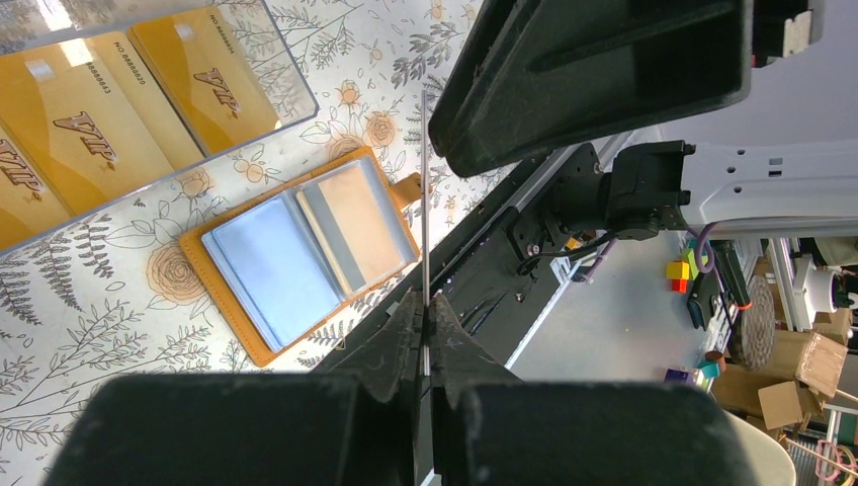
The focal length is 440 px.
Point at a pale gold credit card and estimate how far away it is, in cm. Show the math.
Pixel: (186, 43)
Opposite edges: (171, 99), (242, 52)
Size in the image = √((242 − 171)² + (99 − 52)²) = 85 px
Real size ≈ 5.6 cm
Distance = focal length × real size ÷ size in the image = 440 × 5.6 ÷ 85 = 29.0 cm
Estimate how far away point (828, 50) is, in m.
0.527
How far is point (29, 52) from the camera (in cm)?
22.2
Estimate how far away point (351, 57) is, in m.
0.353
